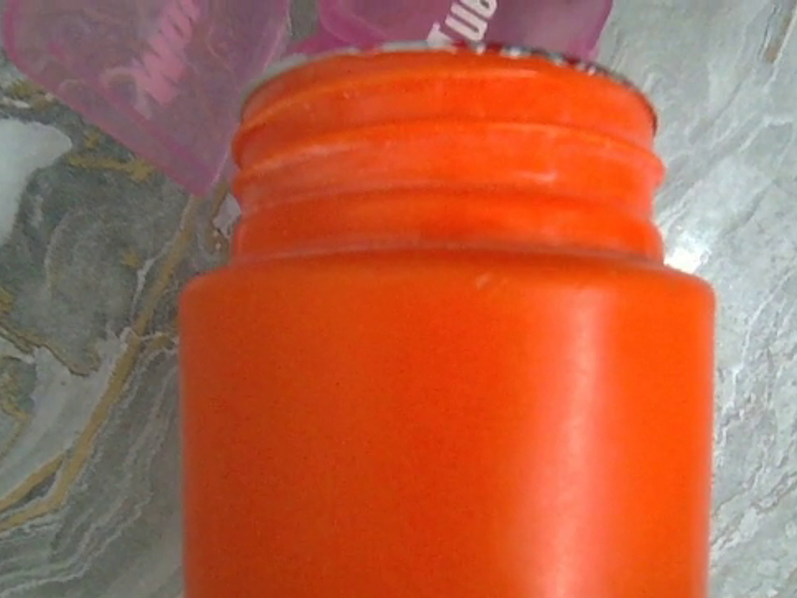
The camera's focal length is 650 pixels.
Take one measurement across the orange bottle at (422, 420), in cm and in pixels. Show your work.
True span ≈ 5.1 cm
Endpoints: (183, 420), (710, 420)
Apparent span = 710 − 183 = 527 px
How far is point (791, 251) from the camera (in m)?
0.137
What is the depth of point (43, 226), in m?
0.103
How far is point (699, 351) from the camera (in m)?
0.061
